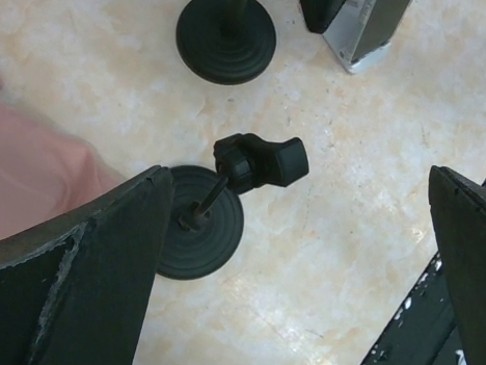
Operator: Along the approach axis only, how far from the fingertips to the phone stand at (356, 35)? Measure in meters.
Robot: Estimated 0.293 meters.
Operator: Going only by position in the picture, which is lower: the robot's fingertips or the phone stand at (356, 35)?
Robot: The robot's fingertips are lower in the picture.
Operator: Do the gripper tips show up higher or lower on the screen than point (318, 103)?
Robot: In the image, the gripper tips appear lower than point (318, 103).
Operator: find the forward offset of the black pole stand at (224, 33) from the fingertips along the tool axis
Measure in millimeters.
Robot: Something like 313 millimeters.
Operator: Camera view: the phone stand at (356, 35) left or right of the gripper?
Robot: It's right for the phone stand at (356, 35).
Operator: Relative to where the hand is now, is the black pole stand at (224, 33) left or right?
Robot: Easy: left.
